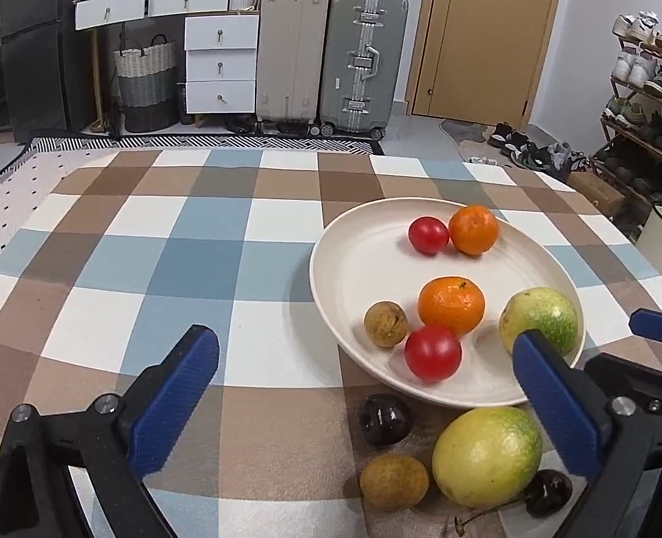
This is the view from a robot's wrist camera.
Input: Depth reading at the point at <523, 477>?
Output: approx. 13.2 centimetres
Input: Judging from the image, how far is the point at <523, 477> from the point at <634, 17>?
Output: approx. 220.6 centimetres
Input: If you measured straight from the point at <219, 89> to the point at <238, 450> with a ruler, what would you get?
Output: approx. 204.9 centimetres
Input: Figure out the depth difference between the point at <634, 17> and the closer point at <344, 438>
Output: approx. 76.3 centimetres
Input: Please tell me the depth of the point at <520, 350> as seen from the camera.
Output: approx. 10.2 centimetres
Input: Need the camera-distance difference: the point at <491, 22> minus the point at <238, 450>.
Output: approx. 194.7 centimetres
